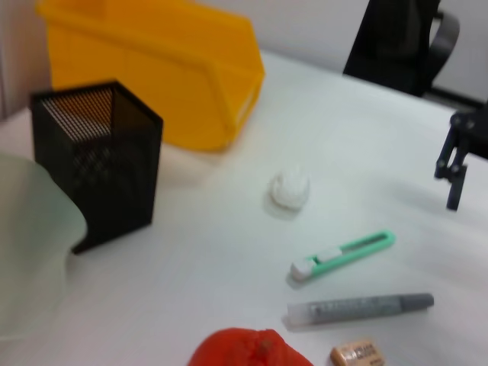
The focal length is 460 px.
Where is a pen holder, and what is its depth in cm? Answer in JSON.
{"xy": [100, 160], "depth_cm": 32.8}
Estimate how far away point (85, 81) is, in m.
0.495
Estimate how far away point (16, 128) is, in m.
0.488
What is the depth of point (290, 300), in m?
0.380
